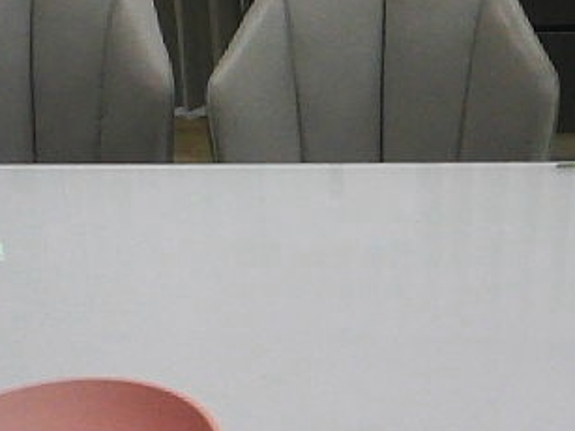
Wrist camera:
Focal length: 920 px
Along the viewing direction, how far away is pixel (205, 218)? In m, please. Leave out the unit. 0.772
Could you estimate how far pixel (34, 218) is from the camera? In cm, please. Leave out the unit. 78.7
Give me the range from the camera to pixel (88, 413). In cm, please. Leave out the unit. 40.7
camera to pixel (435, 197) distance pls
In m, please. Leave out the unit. 0.798
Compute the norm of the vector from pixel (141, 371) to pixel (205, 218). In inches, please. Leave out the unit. 9.9
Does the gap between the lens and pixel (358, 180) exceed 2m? nope
